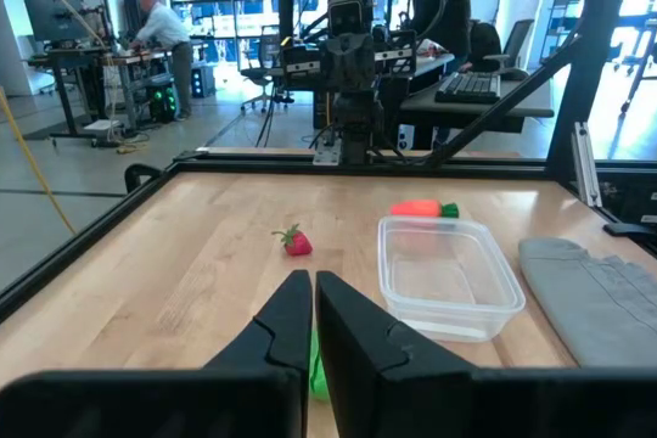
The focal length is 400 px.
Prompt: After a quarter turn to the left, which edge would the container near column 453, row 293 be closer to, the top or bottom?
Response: top

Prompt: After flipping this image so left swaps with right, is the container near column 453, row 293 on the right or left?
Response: left

